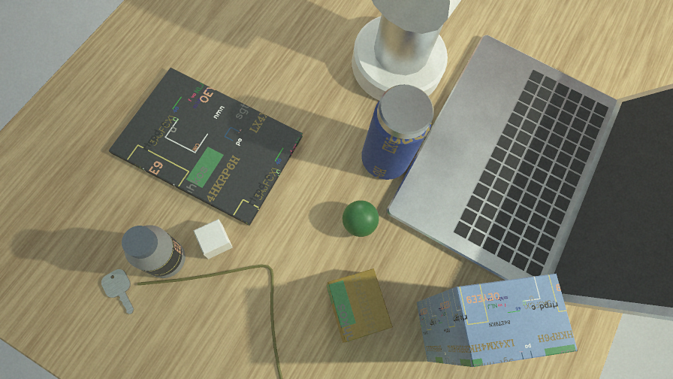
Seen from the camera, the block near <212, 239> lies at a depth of 52cm.
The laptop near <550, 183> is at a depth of 59cm.
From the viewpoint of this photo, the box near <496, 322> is 39cm away.
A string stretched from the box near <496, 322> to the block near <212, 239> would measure 30cm.
